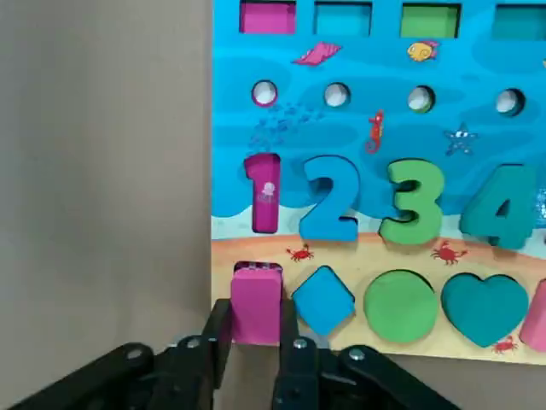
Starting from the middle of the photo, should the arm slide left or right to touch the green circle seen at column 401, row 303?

right

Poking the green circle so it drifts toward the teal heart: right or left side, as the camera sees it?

left

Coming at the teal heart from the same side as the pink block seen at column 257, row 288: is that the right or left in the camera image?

left

